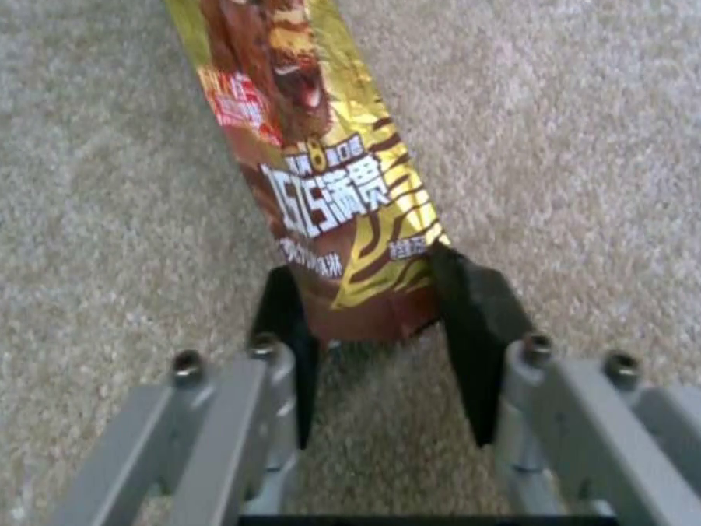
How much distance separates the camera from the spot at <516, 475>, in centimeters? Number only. 8.7
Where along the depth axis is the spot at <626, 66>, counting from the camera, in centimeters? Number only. 17.4
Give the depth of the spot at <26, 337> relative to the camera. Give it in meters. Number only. 0.115
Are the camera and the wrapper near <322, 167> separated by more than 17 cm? no
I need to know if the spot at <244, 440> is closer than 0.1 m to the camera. yes
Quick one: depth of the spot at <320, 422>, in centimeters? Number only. 11.5
